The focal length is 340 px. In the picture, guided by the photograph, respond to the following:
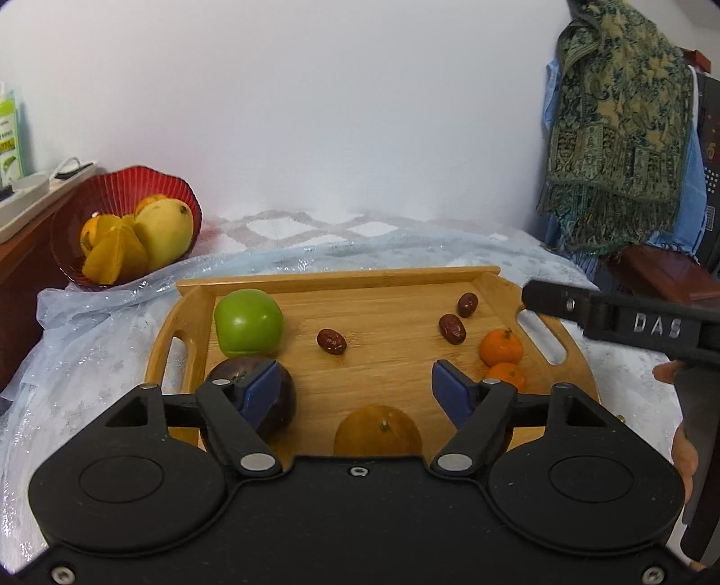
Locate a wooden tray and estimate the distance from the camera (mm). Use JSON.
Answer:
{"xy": [387, 276], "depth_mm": 371}

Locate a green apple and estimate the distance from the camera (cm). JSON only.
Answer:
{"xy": [247, 326], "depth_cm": 23.9}

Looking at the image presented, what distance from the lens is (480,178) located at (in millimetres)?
668

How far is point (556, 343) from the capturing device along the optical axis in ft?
1.04

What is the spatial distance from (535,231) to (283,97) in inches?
26.35

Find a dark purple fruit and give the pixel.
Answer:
(278,407)

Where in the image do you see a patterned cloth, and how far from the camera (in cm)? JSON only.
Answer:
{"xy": [616, 147], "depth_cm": 53.9}

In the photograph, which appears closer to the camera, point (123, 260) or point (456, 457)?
point (456, 457)

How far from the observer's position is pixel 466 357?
296mm

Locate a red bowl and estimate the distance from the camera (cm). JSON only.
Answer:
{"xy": [117, 190], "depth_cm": 39.1}

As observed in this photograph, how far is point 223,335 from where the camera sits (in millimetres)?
236

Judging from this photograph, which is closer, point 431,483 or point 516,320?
point 431,483

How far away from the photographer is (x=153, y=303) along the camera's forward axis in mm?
318

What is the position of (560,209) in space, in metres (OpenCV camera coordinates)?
(0.411, -0.154, 0.585)

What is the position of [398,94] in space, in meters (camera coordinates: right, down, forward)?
(0.071, -0.346, 0.539)

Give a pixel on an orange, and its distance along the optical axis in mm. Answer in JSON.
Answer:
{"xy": [378, 430], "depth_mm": 178}

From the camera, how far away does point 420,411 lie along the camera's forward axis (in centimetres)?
24.4

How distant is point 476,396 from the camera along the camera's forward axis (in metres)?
0.10

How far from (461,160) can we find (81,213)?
68.1cm

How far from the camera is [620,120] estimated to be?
19.88 inches

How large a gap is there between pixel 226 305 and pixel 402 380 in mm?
153

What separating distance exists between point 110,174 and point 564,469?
570 mm
